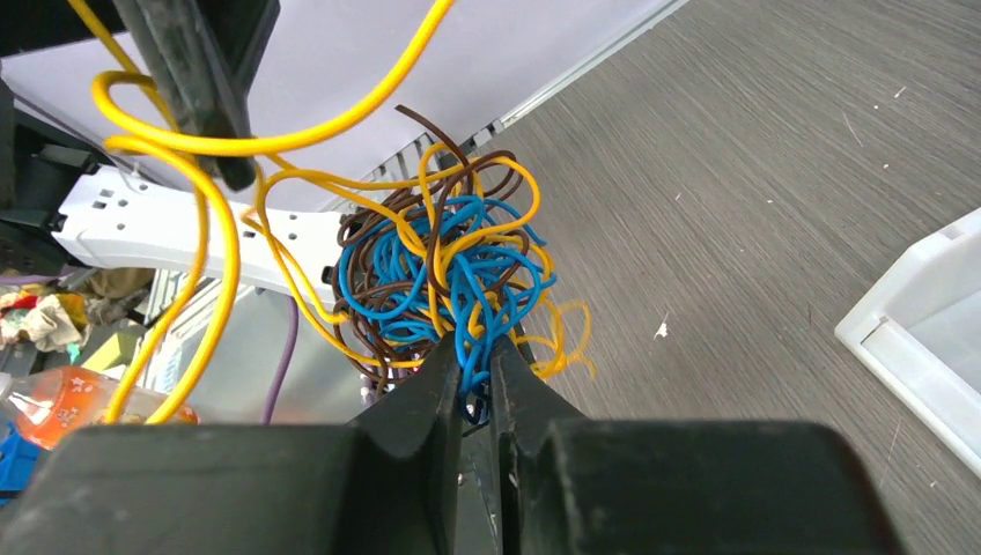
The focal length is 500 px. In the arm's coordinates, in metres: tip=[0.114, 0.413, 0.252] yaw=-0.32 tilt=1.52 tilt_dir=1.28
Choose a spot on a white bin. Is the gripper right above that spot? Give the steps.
White bin: pixel (931, 305)
Where the gripper would land: (662, 504)
Error right in the picture ≈ 0.173 m
Error up in the picture ≈ 0.078 m
Picture right, in the arm's axes = (cos(yaw), sin(yaw)) = (cos(-0.32), sin(-0.32)) = (0.949, -0.315)
Picture up, in the arm's axes = (-sin(yaw), cos(yaw)) = (0.315, 0.949)
Move = error right × picture right + error up × picture up = 0.173 × (0.949, -0.315) + 0.078 × (0.315, 0.949) = (0.189, 0.020) m
Goal = tip + move = (0.114, 0.413) + (0.189, 0.020) = (0.303, 0.433) m
Length of the move = √(0.189² + 0.020²) = 0.190 m
Lined up (within 0.02 m)? 0.190 ≥ 0.02, so no
